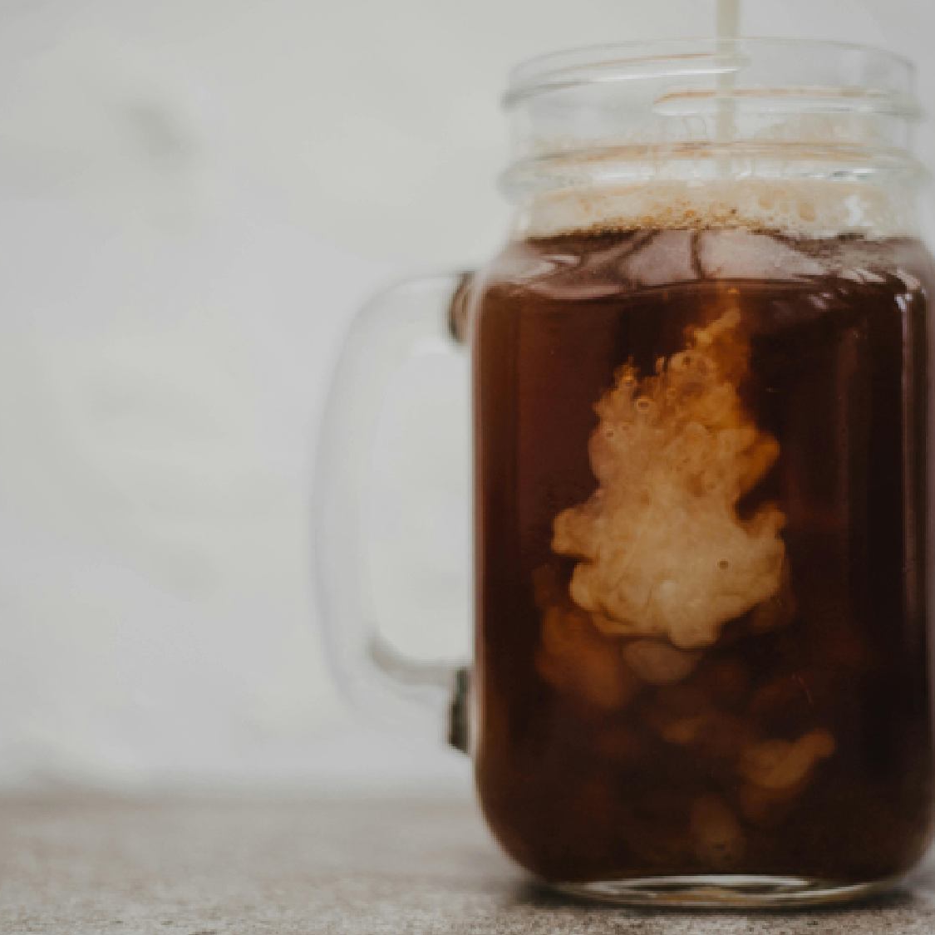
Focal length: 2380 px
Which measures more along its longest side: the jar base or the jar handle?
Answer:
The jar handle
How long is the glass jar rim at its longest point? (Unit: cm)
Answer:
6 cm
